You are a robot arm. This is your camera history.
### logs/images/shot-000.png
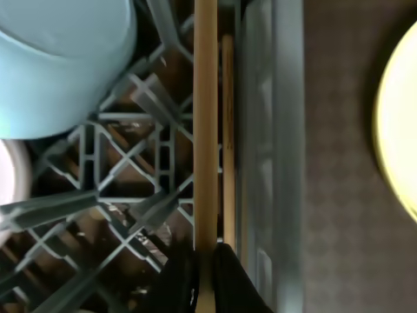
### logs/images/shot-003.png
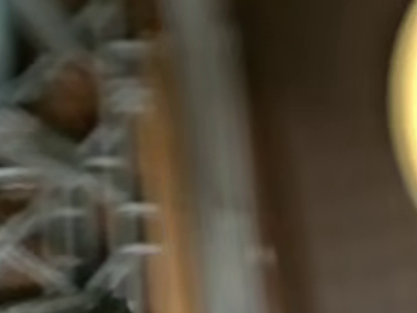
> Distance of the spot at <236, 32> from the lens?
0.284 m
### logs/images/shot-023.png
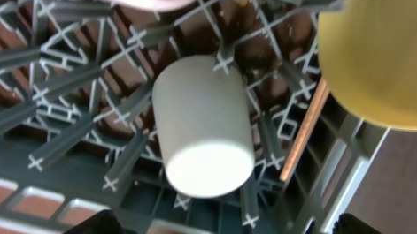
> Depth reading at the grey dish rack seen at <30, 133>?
0.301 m
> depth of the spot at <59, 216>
0.229 m
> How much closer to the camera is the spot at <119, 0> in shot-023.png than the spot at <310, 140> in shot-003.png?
0.109 m
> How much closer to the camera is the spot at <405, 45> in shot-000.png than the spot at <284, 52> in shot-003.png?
0.090 m
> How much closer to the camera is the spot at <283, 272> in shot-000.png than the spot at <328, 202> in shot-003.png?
0.173 m
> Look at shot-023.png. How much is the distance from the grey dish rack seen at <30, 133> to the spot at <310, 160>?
0.277 m
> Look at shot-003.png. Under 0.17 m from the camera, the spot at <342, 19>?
No
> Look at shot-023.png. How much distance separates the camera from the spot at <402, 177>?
0.285 m
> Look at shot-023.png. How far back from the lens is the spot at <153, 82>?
0.265 m
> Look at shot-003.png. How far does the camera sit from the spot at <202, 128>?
0.266 m
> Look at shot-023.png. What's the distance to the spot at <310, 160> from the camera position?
0.255 m
